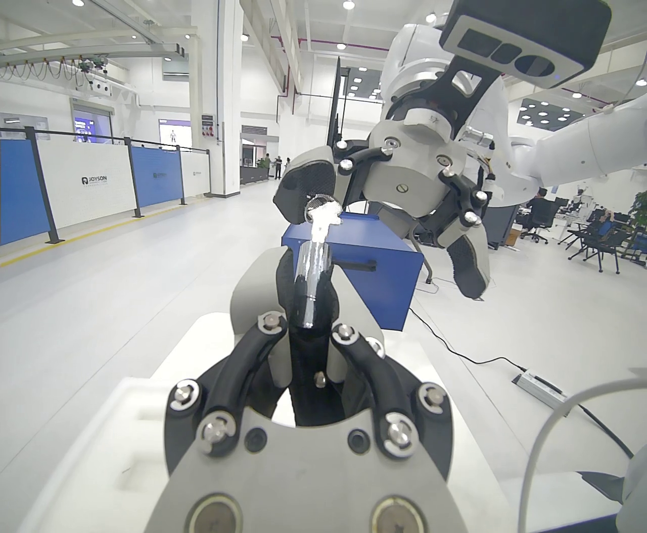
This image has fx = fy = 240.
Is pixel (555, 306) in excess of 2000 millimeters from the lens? yes
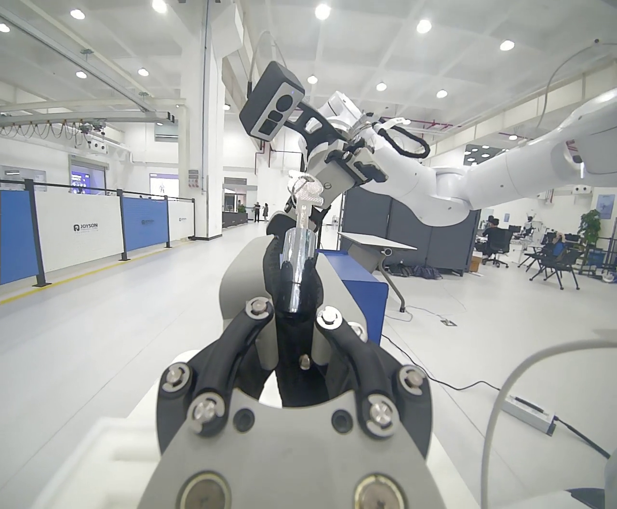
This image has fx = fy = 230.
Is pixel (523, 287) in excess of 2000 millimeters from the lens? yes
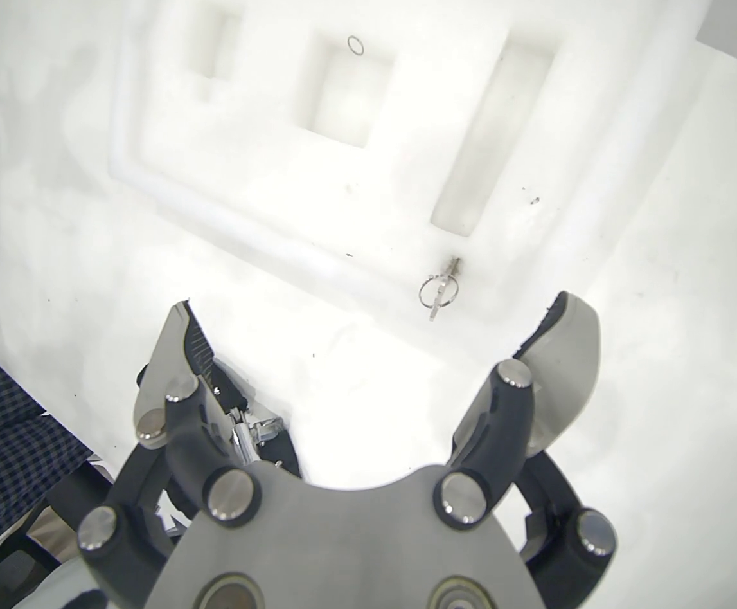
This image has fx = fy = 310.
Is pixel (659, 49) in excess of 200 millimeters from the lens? no
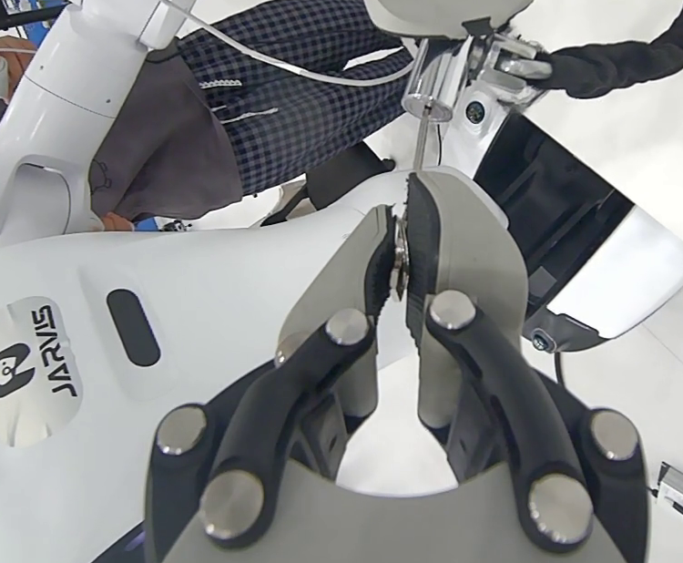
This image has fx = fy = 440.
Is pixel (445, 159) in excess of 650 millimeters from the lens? yes
